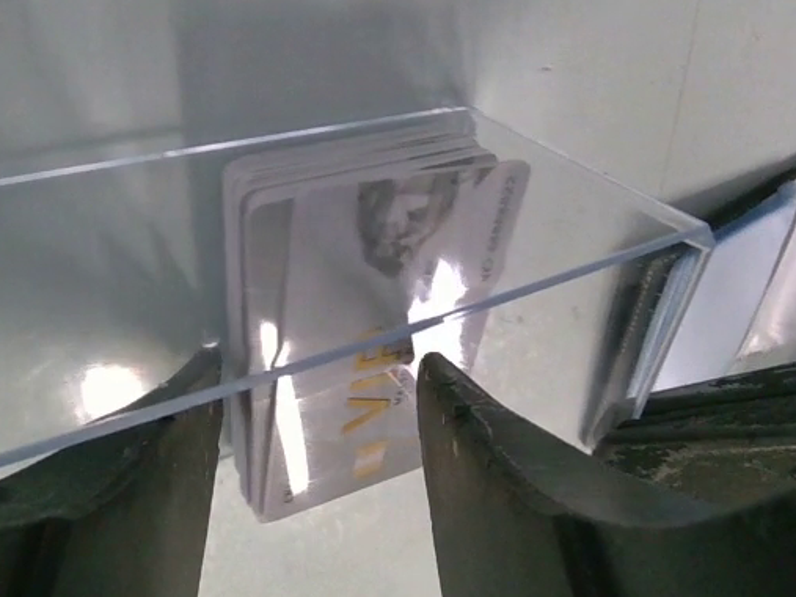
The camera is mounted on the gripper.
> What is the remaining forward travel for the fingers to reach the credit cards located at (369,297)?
0.006 metres
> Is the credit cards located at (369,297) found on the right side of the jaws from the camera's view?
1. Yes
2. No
1.
